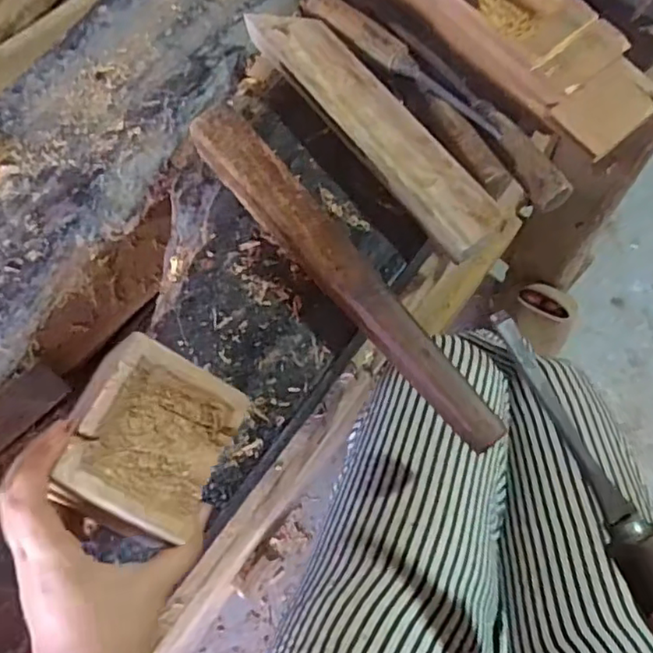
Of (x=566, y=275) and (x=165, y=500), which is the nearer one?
(x=165, y=500)

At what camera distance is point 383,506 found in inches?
19.59

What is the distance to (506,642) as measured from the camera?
506 millimetres

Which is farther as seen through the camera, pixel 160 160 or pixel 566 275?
pixel 566 275

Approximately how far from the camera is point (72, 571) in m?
0.329

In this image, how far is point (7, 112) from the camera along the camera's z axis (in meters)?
0.555

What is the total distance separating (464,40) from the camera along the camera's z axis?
0.529 metres

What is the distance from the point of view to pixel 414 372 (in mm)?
443

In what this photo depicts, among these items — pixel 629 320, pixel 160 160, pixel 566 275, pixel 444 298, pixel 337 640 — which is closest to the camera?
pixel 337 640

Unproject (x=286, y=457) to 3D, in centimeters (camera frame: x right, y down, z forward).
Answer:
(-3.4, 11.0, 52.2)

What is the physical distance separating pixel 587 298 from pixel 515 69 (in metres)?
0.784

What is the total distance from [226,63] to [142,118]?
9.3 cm

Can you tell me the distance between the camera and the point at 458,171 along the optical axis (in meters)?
0.486

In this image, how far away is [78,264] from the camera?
544mm

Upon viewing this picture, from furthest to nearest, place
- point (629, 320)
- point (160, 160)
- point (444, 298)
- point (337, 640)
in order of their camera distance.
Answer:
1. point (629, 320)
2. point (444, 298)
3. point (160, 160)
4. point (337, 640)

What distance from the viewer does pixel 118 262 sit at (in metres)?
0.991

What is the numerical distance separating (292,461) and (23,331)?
248 mm

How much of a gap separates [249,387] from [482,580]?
25.1cm

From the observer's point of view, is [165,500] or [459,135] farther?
[459,135]

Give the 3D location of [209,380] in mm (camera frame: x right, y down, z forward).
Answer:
(-74, 34, 392)

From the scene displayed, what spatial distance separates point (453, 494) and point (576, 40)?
37.8cm

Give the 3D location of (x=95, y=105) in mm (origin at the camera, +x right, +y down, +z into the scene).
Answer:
(-206, -197, 555)

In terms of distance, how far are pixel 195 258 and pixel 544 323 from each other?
2.238 ft
